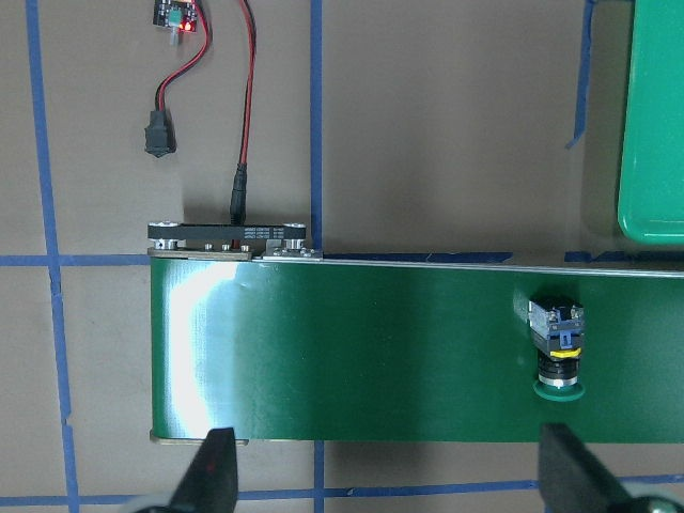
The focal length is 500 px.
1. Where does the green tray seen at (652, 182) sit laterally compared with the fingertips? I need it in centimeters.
27.6 to the right
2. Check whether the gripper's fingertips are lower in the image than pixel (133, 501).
no
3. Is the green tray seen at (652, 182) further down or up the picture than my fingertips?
up
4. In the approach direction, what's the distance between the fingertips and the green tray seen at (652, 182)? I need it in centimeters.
32.3
